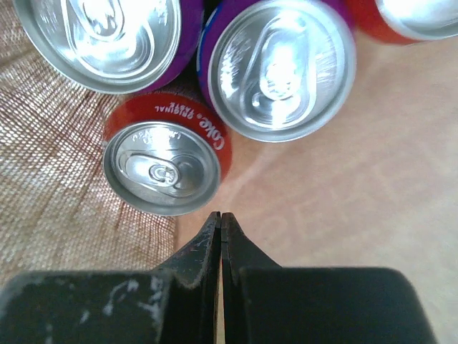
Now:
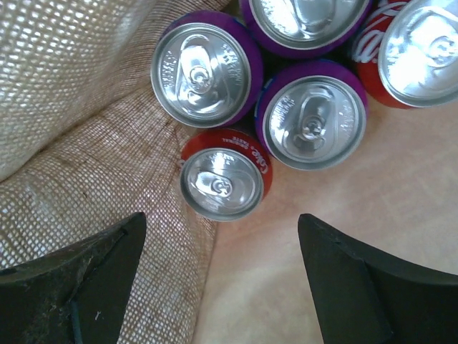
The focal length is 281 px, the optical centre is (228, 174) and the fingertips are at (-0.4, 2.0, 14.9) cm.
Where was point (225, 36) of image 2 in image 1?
out of view
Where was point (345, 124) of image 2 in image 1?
[324, 72]
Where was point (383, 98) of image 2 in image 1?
[377, 30]
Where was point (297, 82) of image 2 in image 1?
[250, 13]
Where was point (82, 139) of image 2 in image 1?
out of view
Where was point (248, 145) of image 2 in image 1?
[193, 112]
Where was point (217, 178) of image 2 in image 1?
[155, 163]
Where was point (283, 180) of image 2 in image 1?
[246, 152]
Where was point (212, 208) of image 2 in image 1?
[157, 200]
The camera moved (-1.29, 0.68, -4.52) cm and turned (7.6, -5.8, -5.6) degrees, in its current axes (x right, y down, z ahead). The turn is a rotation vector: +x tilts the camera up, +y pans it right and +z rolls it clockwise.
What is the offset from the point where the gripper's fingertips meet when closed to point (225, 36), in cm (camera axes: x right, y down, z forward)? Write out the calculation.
Match in image 1: out of view, so can't triangulate
Depth by eye ≈ 14.0 cm
Right of the camera = (x − centre x) × depth / focal length = (225 − 228) × 14.0 / 281 = -0.1 cm
Down from the camera = (y − centre y) × depth / focal length = (36 − 174) × 14.0 / 281 = -6.9 cm
Offset = (right, down, depth) − fingertips = (-0.1, -6.9, 14.0) − (-0.4, 2.0, 14.9) = (0.3, -8.9, -0.9) cm
Would closing now pinch that exact spot? no
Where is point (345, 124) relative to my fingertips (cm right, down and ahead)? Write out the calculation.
Match in image 1: (324, 72)
Lens distortion: small
Corrected for the turn = (324, 72) rotated by (-7.6, 5.8, 5.6) degrees = (361, 120)
Disparity in x = 361 − 345 = 16 px
Pixels from centre = 361 − 228 = 133 px
Depth = (focal length × move right − pixels from centre × move ahead) / disparity = (281 × (-1.29) − 133 × (-4.52)) / 16 = (-362.49 − (-601.16)) / 16 = 238.67 / 16 = 14.9 cm
Right of the camera = (x − centre x) × depth / focal length = (345 − 228) × 14.9 / 281 = 6.2 cm
Down from the camera = (y − centre y) × depth / focal length = (124 − 174) × 14.9 / 281 = -2.7 cm
Offset = (right, down, depth) − fingertips = (6.2, -2.7, 14.9) − (-0.4, 2.0, 14.9) = (6.6, -4.7, 0.0) cm
Would closing now pinch that exact spot? no
